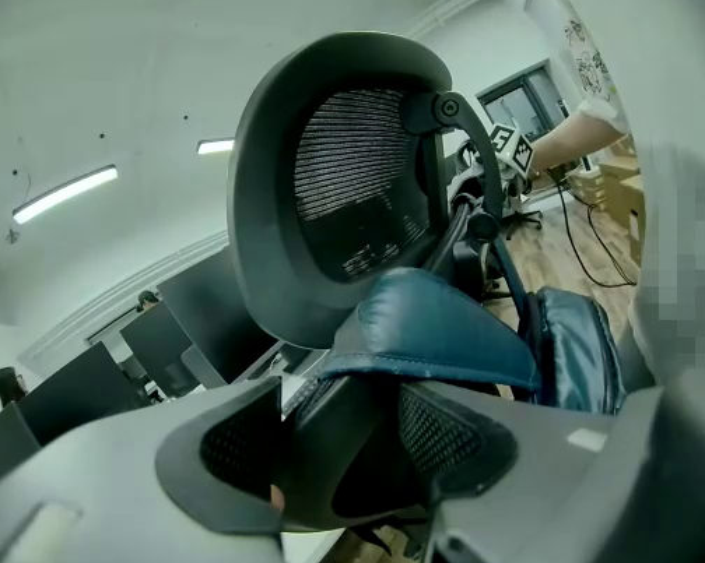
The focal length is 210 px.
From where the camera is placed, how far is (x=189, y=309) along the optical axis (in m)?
0.423

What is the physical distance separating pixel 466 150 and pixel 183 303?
143.5 centimetres

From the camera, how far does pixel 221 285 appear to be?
0.491 m

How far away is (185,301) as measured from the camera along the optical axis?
0.421 metres

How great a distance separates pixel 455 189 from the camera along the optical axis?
38.9 cm

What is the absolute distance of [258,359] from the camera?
1.612 feet

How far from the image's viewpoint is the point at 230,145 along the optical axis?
6.825ft

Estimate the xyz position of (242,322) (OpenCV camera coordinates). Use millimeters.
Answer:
(-283, 106, 499)

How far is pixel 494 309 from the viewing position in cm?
136.1

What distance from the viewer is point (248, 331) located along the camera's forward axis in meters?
0.501

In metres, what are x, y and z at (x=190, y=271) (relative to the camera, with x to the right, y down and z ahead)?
(-0.408, -0.025, 0.449)

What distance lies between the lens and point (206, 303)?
0.453m

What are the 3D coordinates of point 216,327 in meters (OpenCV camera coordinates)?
(-0.332, 0.114, 0.451)
